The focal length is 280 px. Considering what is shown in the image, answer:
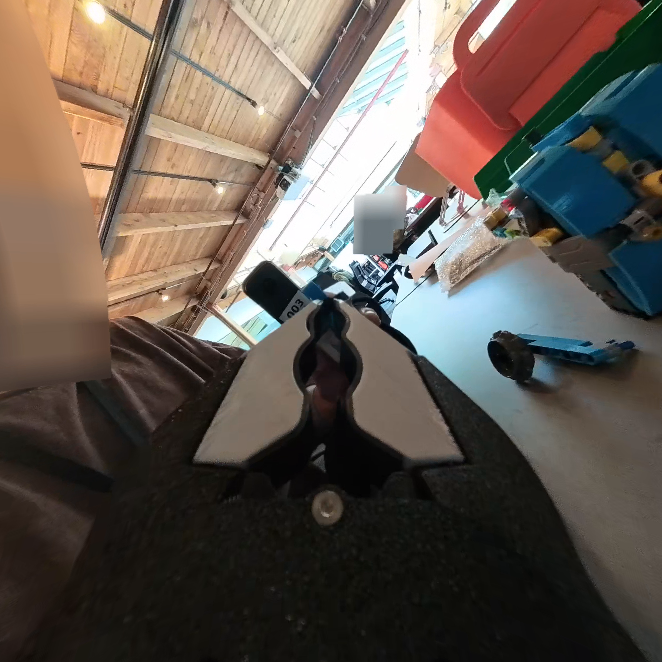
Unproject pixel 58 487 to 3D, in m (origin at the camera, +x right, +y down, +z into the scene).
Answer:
(-0.220, 0.127, 0.224)

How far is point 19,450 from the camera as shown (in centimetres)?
22.7

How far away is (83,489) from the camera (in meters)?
0.233

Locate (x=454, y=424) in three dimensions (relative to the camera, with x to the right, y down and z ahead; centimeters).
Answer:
(3.2, 2.4, 7.2)

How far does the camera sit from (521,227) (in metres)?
0.178

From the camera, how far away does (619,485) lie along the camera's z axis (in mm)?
121

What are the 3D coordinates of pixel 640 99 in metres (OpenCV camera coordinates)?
(0.138, -0.103, 0.124)

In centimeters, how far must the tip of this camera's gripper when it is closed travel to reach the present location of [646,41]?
51.0

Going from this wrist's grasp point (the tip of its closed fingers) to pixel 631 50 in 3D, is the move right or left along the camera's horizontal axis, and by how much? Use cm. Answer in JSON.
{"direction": "right", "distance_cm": 35.1}

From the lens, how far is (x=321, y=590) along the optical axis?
0.138 ft

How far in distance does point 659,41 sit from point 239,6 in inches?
138.16

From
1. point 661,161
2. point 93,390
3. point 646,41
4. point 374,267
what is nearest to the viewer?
point 661,161

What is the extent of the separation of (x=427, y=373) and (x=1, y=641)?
0.282 metres

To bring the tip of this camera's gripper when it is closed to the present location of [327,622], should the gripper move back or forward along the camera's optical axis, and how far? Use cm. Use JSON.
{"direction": "back", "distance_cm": 11.3}

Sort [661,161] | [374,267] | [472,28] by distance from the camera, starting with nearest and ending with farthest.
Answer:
1. [661,161]
2. [472,28]
3. [374,267]

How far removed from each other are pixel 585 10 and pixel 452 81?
21.7cm

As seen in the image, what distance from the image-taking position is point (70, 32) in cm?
193.5

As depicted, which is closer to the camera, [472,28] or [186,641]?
[186,641]

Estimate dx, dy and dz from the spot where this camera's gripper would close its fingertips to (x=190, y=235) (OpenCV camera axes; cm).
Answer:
(-243.8, -163.5, 465.7)

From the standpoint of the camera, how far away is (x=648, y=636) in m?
0.088

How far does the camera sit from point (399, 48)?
484.1 centimetres

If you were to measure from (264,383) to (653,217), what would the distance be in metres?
0.190

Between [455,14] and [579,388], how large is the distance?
7400mm

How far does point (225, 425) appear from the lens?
71mm

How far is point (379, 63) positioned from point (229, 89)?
3.165 m

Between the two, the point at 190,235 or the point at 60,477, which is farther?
the point at 190,235

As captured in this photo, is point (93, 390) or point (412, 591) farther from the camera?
point (93, 390)
